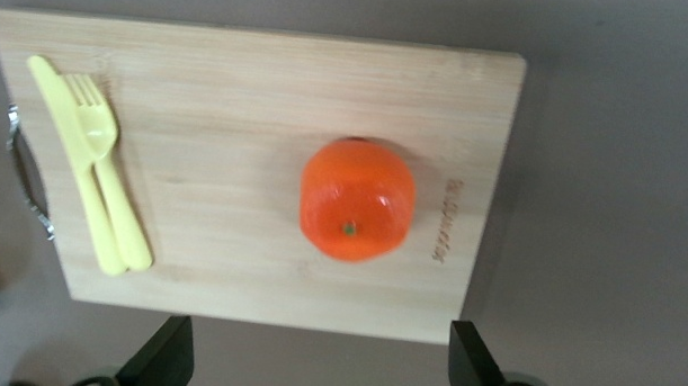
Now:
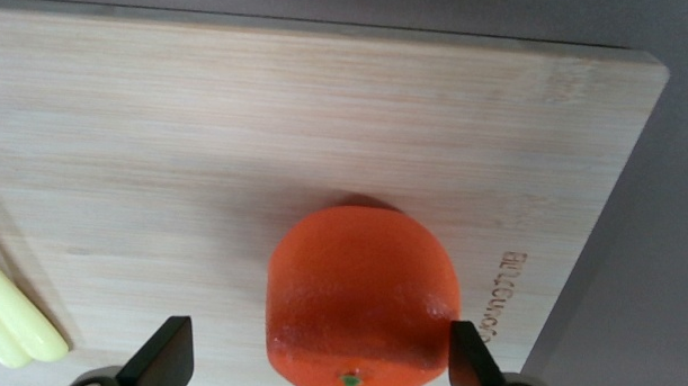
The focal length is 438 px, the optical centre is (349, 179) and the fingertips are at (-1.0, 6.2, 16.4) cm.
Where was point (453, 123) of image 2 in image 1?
[411, 91]
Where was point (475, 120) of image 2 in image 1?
[423, 90]
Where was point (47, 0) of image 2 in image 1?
[190, 20]
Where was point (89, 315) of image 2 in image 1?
[171, 234]
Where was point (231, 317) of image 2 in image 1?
[270, 234]
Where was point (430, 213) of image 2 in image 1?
[401, 151]
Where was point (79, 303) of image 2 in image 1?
[166, 223]
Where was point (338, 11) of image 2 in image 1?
[347, 28]
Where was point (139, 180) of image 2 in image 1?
[224, 128]
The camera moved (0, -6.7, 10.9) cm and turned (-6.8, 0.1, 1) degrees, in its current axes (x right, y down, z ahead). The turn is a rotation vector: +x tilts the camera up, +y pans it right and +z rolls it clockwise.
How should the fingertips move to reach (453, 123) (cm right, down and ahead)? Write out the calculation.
Match in image 1: (411, 91)
Lens distortion: small
With the camera's turn undone = (411, 91) rotated by (6.8, -0.1, -1) degrees = (410, 34)
Disparity in y = 34 - 123 = -89 px
Pixels from centre = 34 - 179 = -145 px
Depth = (focal length * move down - pixels from centre * move ahead) / disparity = (438 * (-6.7) - (-145) * 10.9) / (-89) = (-2934.6 - (-1580.5)) / (-89) = -1354.1 / (-89) = 15.2 cm
Right of the camera = (x - centre x) * depth / focal length = (453 - 349) * 15.2 / 438 = 3.6 cm
Down from the camera = (y - centre y) * depth / focal length = (123 - 179) * 15.2 / 438 = -1.9 cm
Offset = (right, down, depth) - fingertips = (3.6, -1.9, 15.2) - (-1.0, 6.2, 16.4) = (4.6, -8.1, -1.2) cm
If I closed now, would that point be between the fingertips? no
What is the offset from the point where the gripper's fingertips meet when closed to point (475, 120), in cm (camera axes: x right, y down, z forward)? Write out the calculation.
Match in image 1: (423, 90)
Lens distortion: small
With the camera's turn undone = (423, 90) rotated by (6.8, -0.1, -1) degrees = (423, 33)
Disparity in y = 33 - 120 = -87 px
Pixels from centre = 33 - 179 = -146 px
Depth = (focal length * move down - pixels from centre * move ahead) / disparity = (438 * (-6.7) - (-146) * 10.9) / (-87) = (-2934.6 - (-1591.4)) / (-87) = -1343.2 / (-87) = 15.4 cm
Right of the camera = (x - centre x) * depth / focal length = (475 - 349) * 15.4 / 438 = 4.4 cm
Down from the camera = (y - centre y) * depth / focal length = (120 - 179) * 15.4 / 438 = -2.1 cm
Offset = (right, down, depth) - fingertips = (4.4, -2.1, 15.4) - (-1.0, 6.2, 16.4) = (5.4, -8.3, -1.0) cm
If I closed now, would that point be between the fingertips? no
